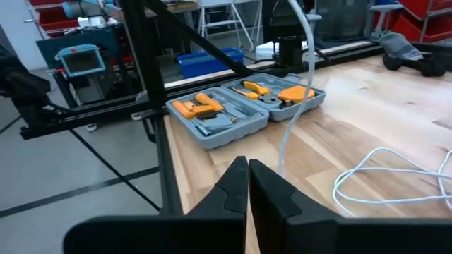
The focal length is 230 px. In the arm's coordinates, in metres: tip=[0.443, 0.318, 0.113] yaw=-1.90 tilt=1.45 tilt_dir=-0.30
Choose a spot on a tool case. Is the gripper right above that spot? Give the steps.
Tool case: pixel (215, 131)
Spot straight below the gripper: below the picture
Error right in the picture ≈ -0.048 m
Error up in the picture ≈ 0.215 m
Picture right, in the arm's axes = (cos(yaw), sin(yaw)) = (cos(-1.90), sin(-1.90)) = (-0.323, -0.946)
Picture up, in the arm's axes = (-sin(yaw), cos(yaw)) = (0.946, -0.323)
Move = error right × picture right + error up × picture up = -0.048 × (-0.323, -0.946) + 0.215 × (0.946, -0.323) = (0.219, -0.024) m
New position = tip + move = (0.443, 0.318) + (0.219, -0.024) = (0.662, 0.294) m
Length of the move = √(0.219² + (-0.024)²) = 0.220 m
Lined up (within 0.02 m)? 0.220 ≥ 0.02, so no
